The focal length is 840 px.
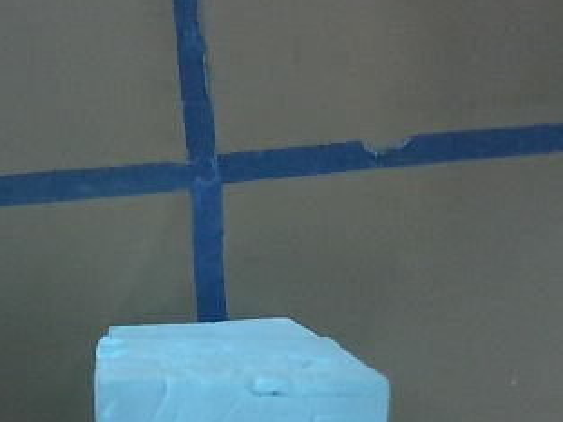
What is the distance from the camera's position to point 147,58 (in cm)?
27.5

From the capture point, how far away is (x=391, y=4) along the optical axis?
289mm

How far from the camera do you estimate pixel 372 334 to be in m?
0.29

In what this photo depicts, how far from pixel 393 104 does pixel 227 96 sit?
0.06 meters

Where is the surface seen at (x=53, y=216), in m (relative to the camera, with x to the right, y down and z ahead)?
(-0.075, 0.002, 0.270)

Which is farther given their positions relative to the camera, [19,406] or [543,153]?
[543,153]

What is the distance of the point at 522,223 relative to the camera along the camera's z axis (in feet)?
0.98

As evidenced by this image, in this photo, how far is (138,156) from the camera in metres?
0.28

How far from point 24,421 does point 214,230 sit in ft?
0.29

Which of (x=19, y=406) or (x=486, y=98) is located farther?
(x=486, y=98)

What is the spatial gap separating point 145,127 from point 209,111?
22 mm

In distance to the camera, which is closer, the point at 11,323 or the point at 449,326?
the point at 11,323

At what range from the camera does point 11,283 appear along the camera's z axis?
10.53 inches

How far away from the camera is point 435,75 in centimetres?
29.2

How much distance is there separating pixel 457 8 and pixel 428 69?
0.074ft

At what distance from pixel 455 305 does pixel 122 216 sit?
11.8cm

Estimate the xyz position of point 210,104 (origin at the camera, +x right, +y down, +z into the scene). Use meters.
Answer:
(-0.023, -0.035, 0.279)

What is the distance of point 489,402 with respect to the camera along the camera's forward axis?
0.30 metres

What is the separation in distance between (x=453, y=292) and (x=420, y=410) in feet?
0.14

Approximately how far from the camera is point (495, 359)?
0.30m

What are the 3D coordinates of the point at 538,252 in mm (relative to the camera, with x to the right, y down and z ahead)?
(89, 15, 299)
